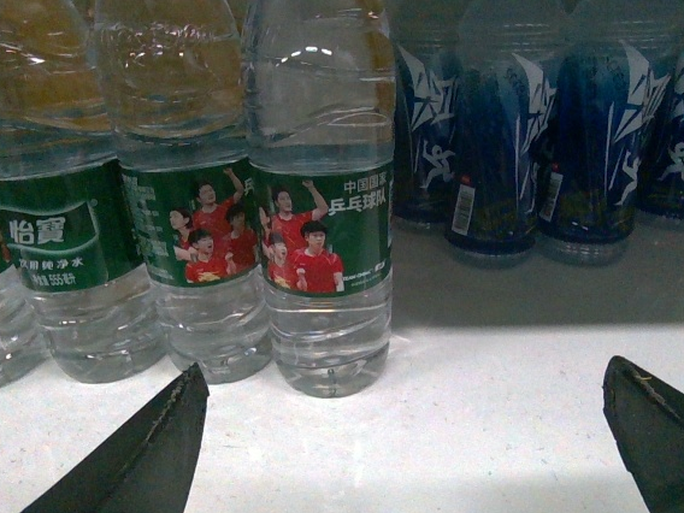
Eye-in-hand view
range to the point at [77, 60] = 20.5 centimetres
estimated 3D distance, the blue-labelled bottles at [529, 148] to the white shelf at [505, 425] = 18.7 centimetres
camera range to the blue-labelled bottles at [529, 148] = 32.2 centimetres
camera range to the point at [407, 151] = 39.0 centimetres
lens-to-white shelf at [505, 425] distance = 22.2 centimetres
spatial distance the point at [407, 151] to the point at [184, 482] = 33.8 centimetres
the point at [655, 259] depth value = 36.1 centimetres
